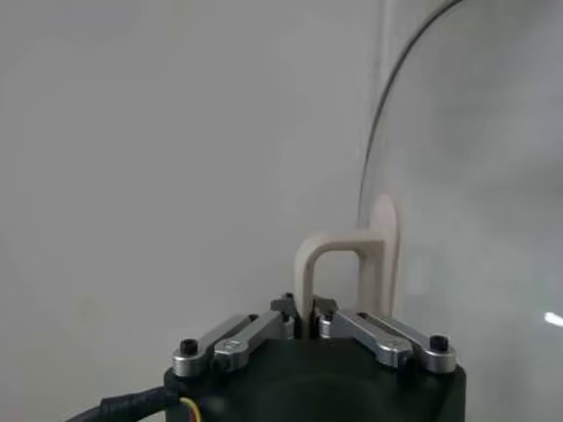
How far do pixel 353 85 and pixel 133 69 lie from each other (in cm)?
33.0

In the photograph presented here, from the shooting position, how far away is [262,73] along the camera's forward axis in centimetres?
57.1

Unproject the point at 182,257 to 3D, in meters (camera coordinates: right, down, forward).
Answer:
(-0.165, 0.077, 0.629)

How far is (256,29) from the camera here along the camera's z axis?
1.819 feet

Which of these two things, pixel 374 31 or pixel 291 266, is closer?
pixel 374 31

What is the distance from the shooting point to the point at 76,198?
58.9 centimetres

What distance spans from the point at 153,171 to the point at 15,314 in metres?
0.34

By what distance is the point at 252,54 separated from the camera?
22.14 inches

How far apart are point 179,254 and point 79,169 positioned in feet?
0.66

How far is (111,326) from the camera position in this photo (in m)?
0.65

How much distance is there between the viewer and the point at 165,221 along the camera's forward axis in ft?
2.00

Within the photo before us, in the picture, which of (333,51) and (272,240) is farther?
(272,240)

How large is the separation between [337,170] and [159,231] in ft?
1.00

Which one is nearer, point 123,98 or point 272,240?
point 123,98

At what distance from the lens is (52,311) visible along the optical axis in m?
0.63

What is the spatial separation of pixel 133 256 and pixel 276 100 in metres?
0.34

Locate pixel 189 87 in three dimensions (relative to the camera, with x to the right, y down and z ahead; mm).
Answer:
(-137, -183, 565)

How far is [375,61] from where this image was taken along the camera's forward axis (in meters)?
0.55

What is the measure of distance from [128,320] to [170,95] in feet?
1.26

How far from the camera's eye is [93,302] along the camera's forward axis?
63.3cm

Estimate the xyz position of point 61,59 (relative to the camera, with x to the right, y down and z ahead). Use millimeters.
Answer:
(-315, -217, 538)
